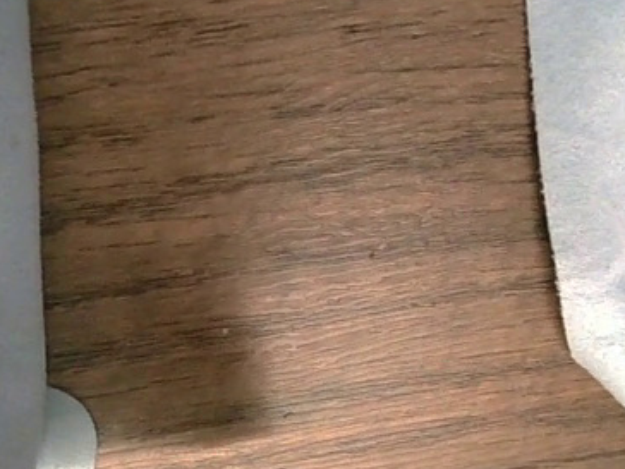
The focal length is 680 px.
[INFO] the spot at pixel (443, 23) depth: 9.0 cm
[INFO] the spot at pixel (55, 71)-to-spot at pixel (213, 440) depth gap: 2.4 cm
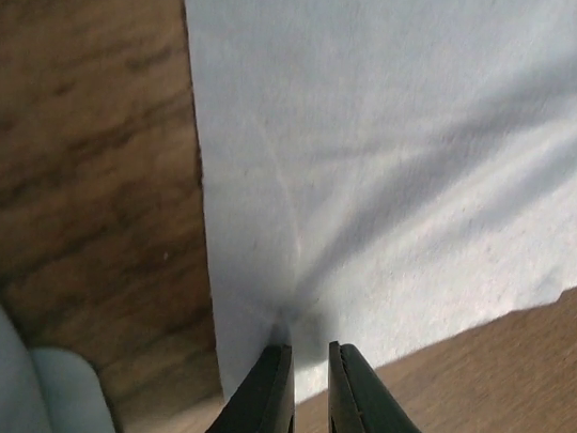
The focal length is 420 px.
[INFO] the spot at pixel (339, 372) depth: 7.8 cm
[INFO] the spot at pixel (76, 178)-to-spot at pixel (575, 386) depth gap: 9.9 cm
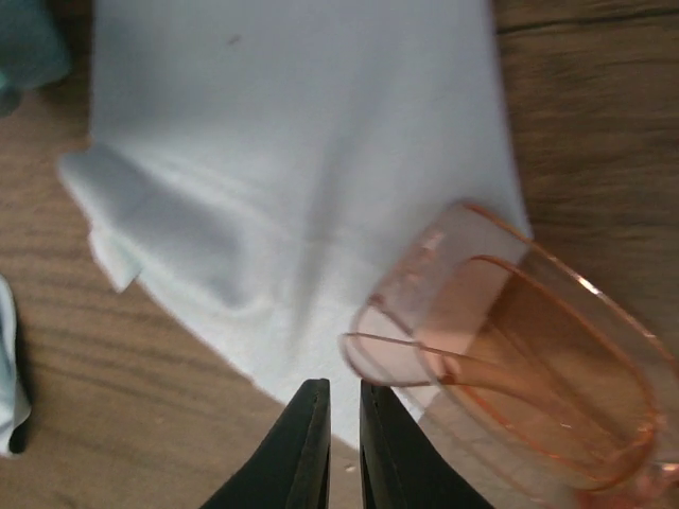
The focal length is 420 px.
[INFO] the spot at pixel (238, 177) depth: 12.0 cm
[INFO] the spot at pixel (580, 473)-to-spot at pixel (72, 343) depth gap: 6.9 cm
